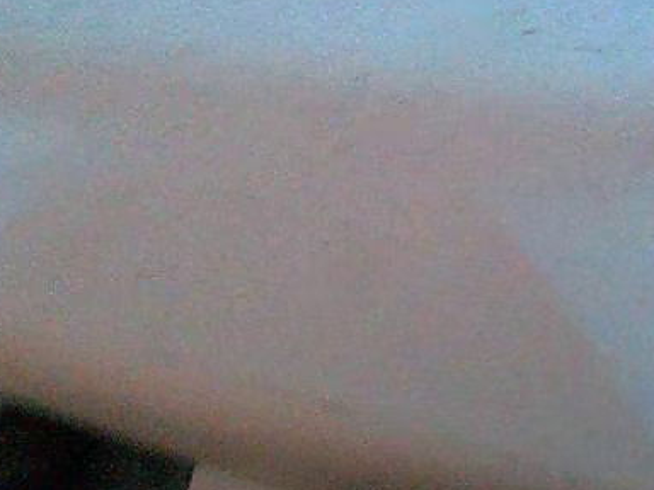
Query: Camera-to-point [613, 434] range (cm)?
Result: 9.8
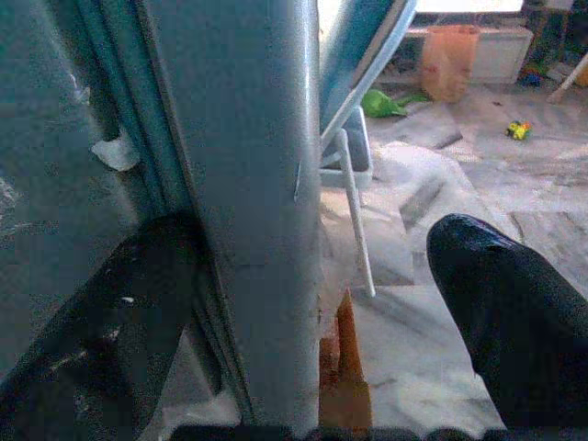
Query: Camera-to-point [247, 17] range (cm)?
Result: 6.4
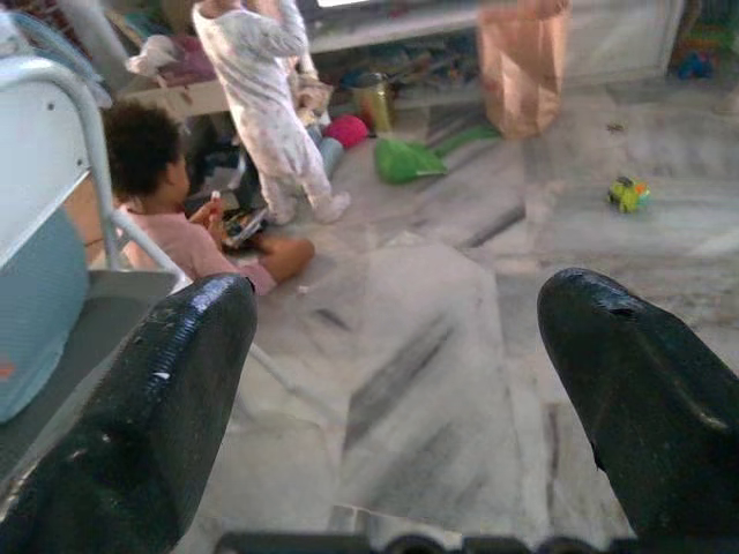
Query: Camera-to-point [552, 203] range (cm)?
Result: 125.6
